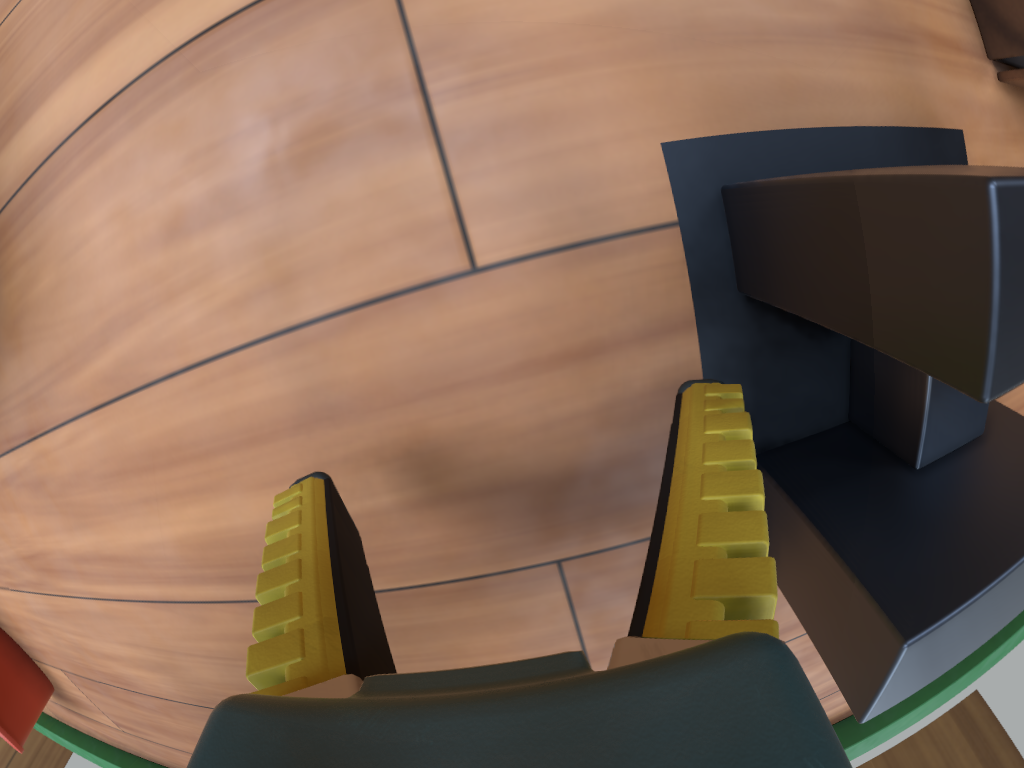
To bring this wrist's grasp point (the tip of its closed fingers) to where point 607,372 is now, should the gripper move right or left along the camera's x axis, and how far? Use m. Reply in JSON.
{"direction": "right", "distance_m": 0.036}

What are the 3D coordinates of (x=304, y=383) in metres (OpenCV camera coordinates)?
(-0.079, 0.000, 0.165)

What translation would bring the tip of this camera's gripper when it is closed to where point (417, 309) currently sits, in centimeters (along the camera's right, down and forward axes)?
(-3.1, -5.2, 1.8)

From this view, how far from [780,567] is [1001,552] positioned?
93 millimetres

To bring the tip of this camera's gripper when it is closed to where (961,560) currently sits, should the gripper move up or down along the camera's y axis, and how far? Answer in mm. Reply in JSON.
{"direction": "down", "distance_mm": 28}

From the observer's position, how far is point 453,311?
15.6 cm

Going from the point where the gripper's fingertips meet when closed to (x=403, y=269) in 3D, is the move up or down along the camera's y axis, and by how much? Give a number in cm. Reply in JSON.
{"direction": "up", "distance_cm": 6.5}

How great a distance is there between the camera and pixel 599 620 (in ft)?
0.69

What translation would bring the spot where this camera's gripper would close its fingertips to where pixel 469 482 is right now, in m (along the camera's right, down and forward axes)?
(-0.015, 0.013, 0.042)

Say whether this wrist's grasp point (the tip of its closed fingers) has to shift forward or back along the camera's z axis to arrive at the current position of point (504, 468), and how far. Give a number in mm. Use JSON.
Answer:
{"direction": "forward", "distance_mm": 40}

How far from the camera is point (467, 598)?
0.665 feet

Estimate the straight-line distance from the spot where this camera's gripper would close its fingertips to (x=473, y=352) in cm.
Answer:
4.6

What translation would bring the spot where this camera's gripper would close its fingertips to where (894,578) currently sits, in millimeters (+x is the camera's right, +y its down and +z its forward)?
(115, 31, -44)

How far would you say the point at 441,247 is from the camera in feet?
0.49

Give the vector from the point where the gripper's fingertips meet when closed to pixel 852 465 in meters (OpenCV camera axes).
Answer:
(0.136, 0.006, 0.008)

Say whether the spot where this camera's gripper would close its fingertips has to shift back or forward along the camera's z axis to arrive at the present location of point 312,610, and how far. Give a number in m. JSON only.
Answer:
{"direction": "back", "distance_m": 0.062}

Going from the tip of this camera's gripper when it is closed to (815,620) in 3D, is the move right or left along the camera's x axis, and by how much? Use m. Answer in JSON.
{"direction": "right", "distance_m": 0.112}

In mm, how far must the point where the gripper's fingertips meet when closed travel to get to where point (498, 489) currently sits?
46

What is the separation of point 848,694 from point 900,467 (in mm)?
87

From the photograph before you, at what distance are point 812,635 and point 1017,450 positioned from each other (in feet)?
0.39
